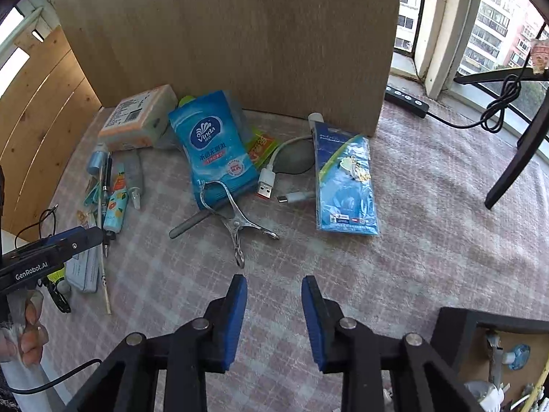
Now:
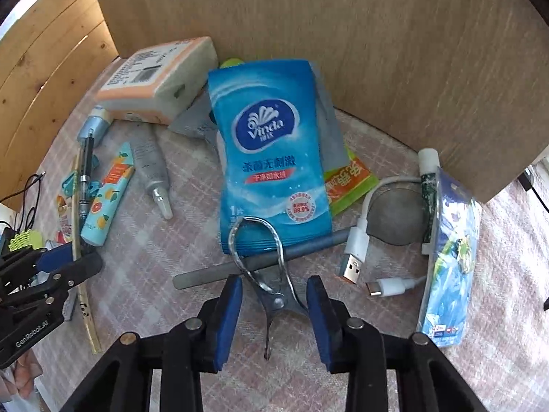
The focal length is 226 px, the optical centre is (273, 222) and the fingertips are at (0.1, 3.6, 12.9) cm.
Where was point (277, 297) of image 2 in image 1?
[235, 221]
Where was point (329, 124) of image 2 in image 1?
[242, 120]
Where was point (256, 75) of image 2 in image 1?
[195, 107]
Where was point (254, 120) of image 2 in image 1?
[199, 132]
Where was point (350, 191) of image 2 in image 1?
[263, 153]
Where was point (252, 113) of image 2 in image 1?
[197, 128]
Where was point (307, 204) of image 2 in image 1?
[238, 165]
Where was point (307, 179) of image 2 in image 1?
[234, 152]
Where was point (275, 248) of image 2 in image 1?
[227, 194]
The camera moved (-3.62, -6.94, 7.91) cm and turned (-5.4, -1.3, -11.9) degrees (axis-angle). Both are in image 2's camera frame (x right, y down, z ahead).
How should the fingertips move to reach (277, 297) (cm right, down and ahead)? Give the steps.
In image 1: (235, 221)
Lens distortion: small
Without the rotation = (235, 221) rotated by (5.4, 1.3, 11.9) degrees = (243, 192)
Disparity in y = 192 − 297 = -105 px
Pixels from centre = 192 − 222 = -30 px
Depth = (focal length × move down − pixels from centre × move ahead) / disparity = (226 × (-6.94) − (-30) × 7.91) / (-105) = (-1568.44 − (-237.3)) / (-105) = -1331.14 / (-105) = 12.7 cm
Right of the camera ≈ 0.2 cm
Down from the camera ≈ 4.4 cm
Offset = (right, down, depth) − fingertips = (0.2, 4.4, 12.7) − (0.1, 3.6, 12.9) = (0.1, 0.8, -0.2) cm
Between the fingers? yes
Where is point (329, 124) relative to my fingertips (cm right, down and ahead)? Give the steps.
In image 1: (242, 120)
Lens distortion: too large to triangulate
Depth ≈ 11.9 cm
Right of the camera ≈ 3.3 cm
Down from the camera ≈ -5.7 cm
Offset = (right, down, depth) − fingertips = (3.3, -5.7, 11.9) − (0.1, 3.6, 12.9) = (3.2, -9.3, -1.0) cm
Between the fingers? no
